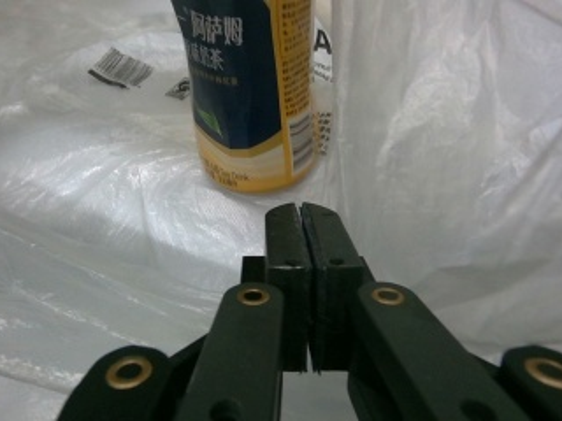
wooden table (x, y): wooden table not visible
